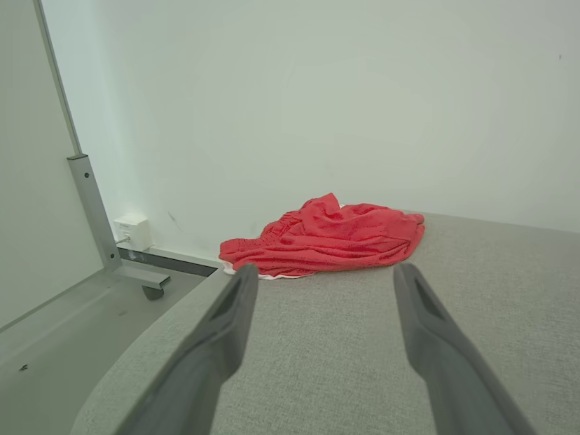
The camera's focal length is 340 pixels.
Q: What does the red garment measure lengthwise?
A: 25.1cm
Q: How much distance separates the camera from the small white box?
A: 95.6cm
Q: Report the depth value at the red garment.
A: 38.9cm
